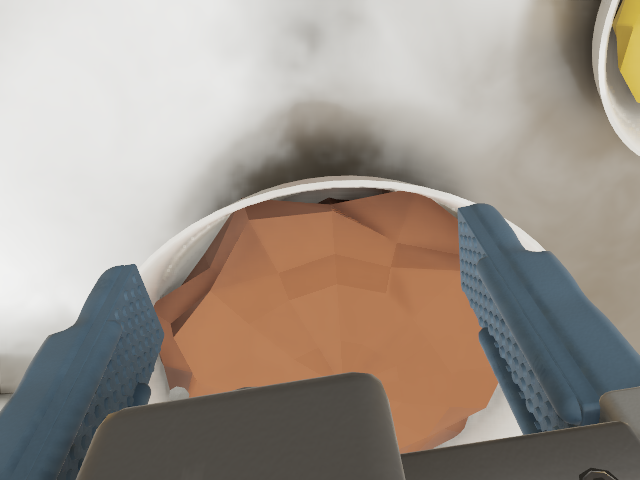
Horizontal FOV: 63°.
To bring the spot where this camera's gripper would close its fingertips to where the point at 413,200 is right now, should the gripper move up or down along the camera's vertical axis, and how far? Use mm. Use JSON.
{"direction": "up", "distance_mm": 34}

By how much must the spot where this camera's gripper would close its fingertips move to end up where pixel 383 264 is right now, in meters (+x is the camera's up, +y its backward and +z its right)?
(-0.004, -0.150, 0.043)

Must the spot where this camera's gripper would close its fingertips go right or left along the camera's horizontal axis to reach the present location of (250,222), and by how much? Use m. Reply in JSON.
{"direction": "left", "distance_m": 0.034}

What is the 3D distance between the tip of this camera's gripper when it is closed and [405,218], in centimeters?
16.1

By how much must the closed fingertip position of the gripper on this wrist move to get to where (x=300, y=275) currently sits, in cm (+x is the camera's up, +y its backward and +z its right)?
(-1.0, -14.6, -0.6)

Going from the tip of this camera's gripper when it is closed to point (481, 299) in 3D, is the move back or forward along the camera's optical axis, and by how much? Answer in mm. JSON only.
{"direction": "back", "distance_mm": 21}

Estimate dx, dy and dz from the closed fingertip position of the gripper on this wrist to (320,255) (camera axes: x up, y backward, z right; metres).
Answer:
(0.001, -0.144, 0.006)

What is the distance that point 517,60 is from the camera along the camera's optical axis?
1.026 feet

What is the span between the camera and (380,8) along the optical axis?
0.295 m

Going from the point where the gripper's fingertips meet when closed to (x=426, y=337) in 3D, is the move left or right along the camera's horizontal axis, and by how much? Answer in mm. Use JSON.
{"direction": "right", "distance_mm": 73}

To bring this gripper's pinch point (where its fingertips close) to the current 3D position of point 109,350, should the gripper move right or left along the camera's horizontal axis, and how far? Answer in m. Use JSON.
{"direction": "left", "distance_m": 0.044}

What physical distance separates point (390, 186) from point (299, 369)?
13.8cm

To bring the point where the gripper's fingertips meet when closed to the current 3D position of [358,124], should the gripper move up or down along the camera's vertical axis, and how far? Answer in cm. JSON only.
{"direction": "up", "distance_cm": 8.3}

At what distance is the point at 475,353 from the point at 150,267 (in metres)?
0.208

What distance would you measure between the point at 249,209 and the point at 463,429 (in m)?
0.251

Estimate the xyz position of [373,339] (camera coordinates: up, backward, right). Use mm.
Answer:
(-62, -322, 33)

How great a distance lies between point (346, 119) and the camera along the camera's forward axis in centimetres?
32.7

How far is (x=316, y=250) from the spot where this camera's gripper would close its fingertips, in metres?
0.143

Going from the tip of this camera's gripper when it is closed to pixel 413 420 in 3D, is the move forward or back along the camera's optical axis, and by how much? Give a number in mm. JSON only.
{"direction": "forward", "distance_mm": 196}

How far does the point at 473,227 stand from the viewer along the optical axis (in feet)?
0.450
